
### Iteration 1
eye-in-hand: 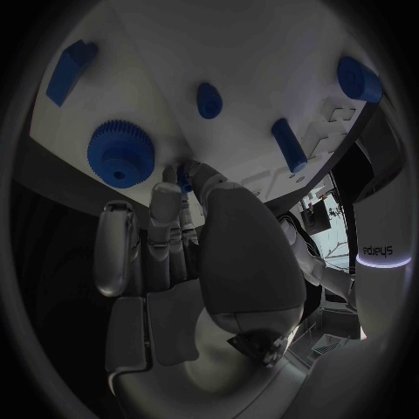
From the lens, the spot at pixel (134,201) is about 6.4 inches away.

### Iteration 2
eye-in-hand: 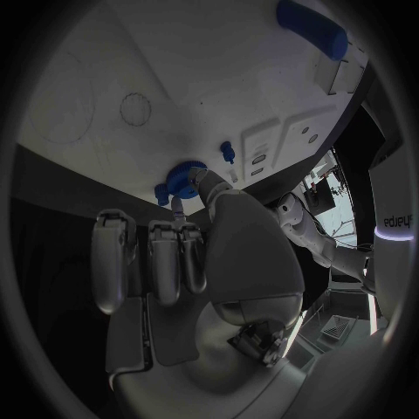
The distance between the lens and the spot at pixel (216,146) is 5.1 inches.
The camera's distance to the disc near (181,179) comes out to 5.5 inches.
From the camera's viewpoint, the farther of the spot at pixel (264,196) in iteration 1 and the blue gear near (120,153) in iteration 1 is the spot at pixel (264,196) in iteration 1.
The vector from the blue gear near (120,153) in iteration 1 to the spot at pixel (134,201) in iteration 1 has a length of 4.4 inches.
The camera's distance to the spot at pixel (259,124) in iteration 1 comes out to 3.2 inches.
